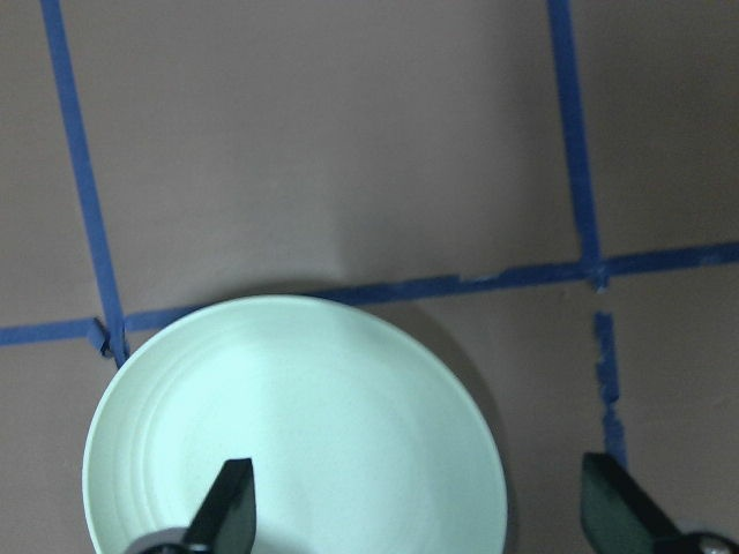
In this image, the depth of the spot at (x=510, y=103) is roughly 249 mm.
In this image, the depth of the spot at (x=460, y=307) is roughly 261 mm.
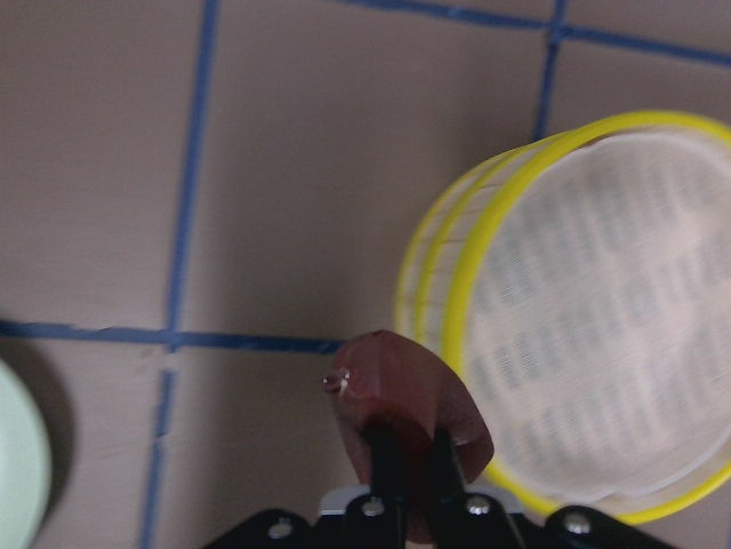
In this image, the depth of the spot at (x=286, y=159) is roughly 370 mm.
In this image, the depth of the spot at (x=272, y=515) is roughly 109 mm.
